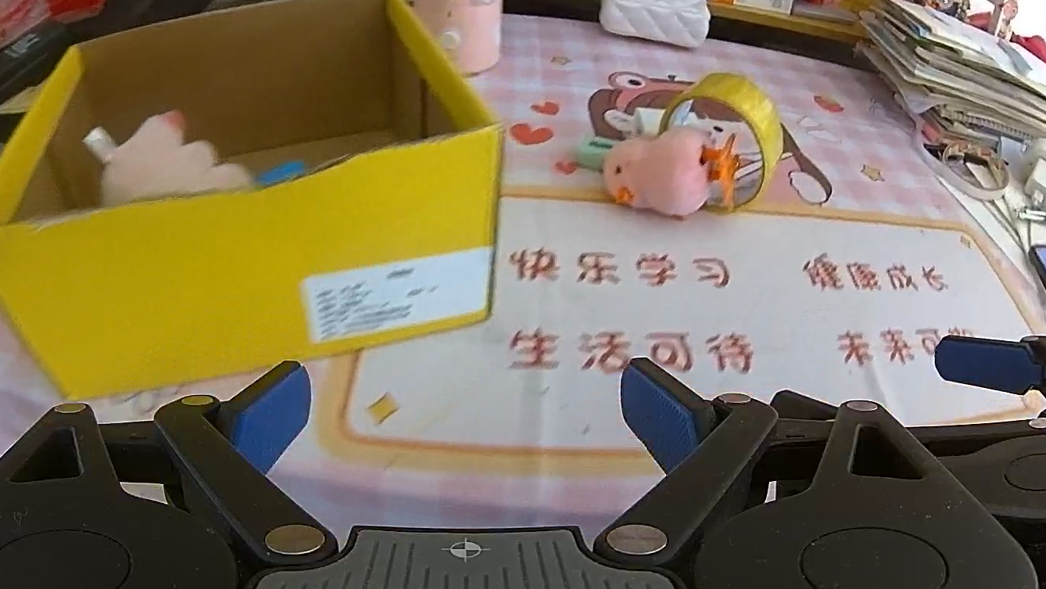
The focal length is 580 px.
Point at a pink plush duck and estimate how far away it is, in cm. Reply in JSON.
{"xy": [657, 175], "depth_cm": 34.8}
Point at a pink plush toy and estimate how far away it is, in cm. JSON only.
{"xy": [169, 160], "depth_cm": 29.6}
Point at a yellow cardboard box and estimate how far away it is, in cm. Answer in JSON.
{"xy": [231, 266], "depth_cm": 22.7}
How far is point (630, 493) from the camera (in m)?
0.229
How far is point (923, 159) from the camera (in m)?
0.463
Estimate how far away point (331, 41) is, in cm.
38.8
